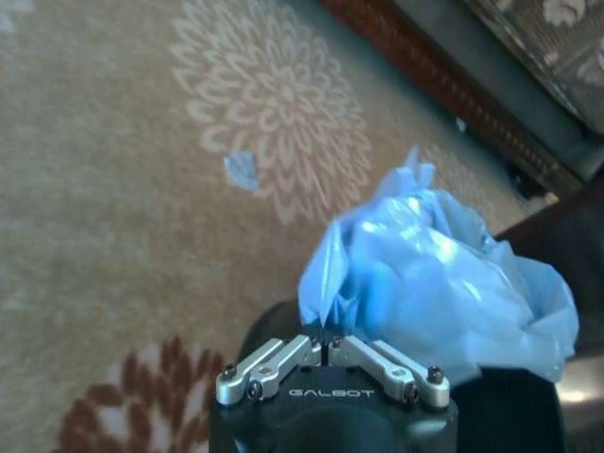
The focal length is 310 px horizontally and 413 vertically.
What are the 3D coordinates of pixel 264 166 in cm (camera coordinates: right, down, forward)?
(-7.1, -8.2, 52.7)

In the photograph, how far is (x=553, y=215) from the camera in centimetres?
58.7

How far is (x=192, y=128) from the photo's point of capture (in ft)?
1.554

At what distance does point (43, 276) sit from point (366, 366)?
0.345 metres

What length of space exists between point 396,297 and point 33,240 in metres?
0.363

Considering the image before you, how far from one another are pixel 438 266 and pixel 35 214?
394mm

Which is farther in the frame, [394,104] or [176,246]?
[394,104]

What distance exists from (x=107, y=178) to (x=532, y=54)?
82.5 centimetres

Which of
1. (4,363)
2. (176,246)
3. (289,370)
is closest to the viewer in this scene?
(289,370)

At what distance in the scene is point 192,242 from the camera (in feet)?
1.368

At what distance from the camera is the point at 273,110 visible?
584 millimetres

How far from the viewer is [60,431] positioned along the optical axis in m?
0.285

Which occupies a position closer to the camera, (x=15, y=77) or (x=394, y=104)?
(x=15, y=77)

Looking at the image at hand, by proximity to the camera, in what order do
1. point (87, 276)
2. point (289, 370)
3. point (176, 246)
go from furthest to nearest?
point (176, 246), point (87, 276), point (289, 370)

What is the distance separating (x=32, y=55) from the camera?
371 millimetres

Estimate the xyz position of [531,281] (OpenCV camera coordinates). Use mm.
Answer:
(197, 33, 267)

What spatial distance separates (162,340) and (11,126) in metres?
0.238

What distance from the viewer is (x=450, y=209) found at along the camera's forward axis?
10.61 inches

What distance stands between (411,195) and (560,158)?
1.134 metres

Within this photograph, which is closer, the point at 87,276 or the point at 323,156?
the point at 87,276

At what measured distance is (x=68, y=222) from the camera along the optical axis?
34.0 cm

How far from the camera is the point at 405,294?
194 mm

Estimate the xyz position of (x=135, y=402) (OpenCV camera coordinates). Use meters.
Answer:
(-0.182, 0.137, 0.324)
